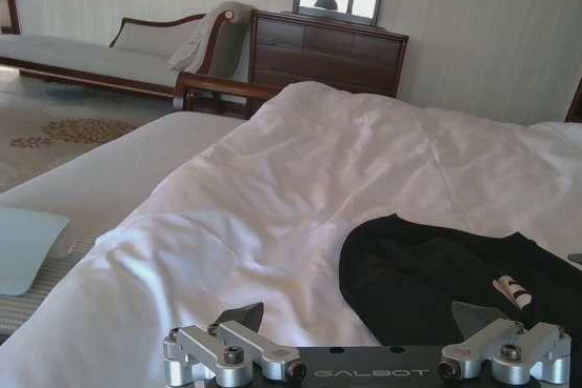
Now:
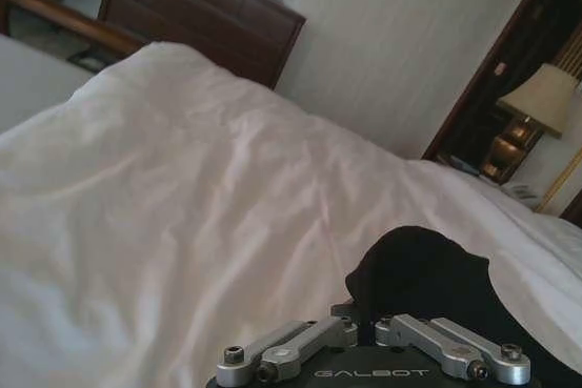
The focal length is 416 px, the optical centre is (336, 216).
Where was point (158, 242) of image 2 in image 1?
[317, 174]
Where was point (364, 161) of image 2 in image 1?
[475, 127]
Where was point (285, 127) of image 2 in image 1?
[399, 114]
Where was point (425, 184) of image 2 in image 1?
[543, 136]
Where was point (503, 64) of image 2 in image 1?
out of view
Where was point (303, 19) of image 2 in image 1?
[406, 37]
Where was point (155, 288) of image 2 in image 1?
[320, 191]
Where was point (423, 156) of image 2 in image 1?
hidden
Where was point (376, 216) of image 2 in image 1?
[485, 157]
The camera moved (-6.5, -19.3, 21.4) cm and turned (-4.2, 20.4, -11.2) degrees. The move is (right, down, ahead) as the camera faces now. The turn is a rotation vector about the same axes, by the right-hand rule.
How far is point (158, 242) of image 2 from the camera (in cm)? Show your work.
In image 1: (317, 174)
Lens distortion: small
Corrected for the turn = (317, 174) rotated by (4.2, -20.4, 11.2) degrees = (172, 119)
Parallax in y = 119 - 242 = -123 px
Pixels from centre = 119 - 216 = -97 px
Depth = (focal length * move down - pixels from centre * move ahead) / parallax = (416 * (-19.3) - (-97) * 21.4) / (-123) = (-8028.8 - (-2075.8)) / (-123) = -5953 / (-123) = 48.4 cm
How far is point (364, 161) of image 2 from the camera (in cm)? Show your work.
In image 1: (475, 127)
Lens distortion: small
Corrected for the turn = (475, 127) rotated by (4.2, -20.4, 11.2) degrees = (341, 114)
Parallax in y = 114 - 161 = -47 px
Pixels from centre = 114 - 216 = -102 px
Depth = (focal length * move down - pixels from centre * move ahead) / parallax = (416 * (-19.3) - (-102) * 21.4) / (-47) = (-8028.8 - (-2182.8)) / (-47) = -5846 / (-47) = 124.4 cm
